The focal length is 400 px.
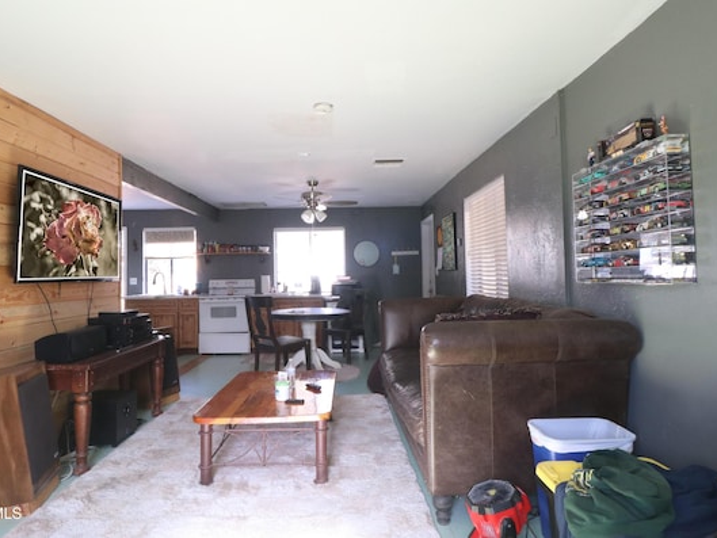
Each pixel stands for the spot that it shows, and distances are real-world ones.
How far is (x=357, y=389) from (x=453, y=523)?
2302mm

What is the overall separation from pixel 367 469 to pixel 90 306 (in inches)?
104

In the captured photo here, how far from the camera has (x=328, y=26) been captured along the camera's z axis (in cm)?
193

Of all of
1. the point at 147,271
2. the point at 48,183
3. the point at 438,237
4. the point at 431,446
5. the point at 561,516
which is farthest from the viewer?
the point at 147,271

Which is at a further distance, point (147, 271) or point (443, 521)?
point (147, 271)

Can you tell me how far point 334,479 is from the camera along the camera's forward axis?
2348 mm

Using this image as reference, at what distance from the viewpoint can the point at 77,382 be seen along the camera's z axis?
2518mm

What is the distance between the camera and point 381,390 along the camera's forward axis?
3.80 metres

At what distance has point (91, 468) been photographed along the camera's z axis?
8.46 ft

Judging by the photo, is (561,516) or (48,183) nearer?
(561,516)

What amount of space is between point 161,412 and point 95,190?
201 centimetres

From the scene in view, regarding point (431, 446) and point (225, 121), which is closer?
point (431, 446)

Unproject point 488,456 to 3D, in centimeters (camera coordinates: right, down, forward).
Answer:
(60, 86, 182)

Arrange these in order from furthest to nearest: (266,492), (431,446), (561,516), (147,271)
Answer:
(147,271) > (266,492) > (431,446) > (561,516)

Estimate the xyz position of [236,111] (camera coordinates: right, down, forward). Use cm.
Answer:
(-89, -115, 293)

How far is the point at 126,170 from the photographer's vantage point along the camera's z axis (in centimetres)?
407

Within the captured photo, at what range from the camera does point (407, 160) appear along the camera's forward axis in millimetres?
4289

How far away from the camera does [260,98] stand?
272cm

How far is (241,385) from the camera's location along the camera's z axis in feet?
9.57

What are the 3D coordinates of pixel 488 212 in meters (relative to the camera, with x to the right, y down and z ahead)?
(1.32, -0.58, 4.03)

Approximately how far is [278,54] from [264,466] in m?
2.42

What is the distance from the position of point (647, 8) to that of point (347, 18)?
137 cm

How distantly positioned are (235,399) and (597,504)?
2065mm
